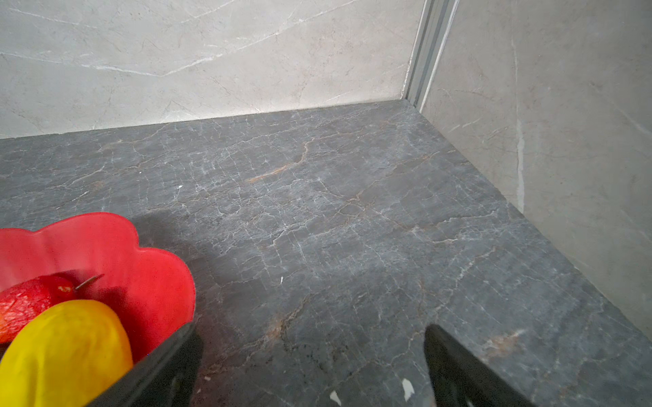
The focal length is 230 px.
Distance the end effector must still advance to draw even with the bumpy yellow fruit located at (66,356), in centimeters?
approx. 1.4 cm

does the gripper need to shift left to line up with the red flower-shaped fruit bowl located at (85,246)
yes

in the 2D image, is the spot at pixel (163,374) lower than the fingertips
yes

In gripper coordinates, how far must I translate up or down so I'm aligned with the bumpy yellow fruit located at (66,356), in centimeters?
3.8 cm down

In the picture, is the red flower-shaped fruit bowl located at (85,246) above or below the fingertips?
above

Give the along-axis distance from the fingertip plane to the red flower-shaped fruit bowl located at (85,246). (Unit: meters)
approx. 0.088 m

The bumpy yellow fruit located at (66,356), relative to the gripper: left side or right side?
left

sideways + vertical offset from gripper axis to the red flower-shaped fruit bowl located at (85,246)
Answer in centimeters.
18.2 cm left, then 2.4 cm down

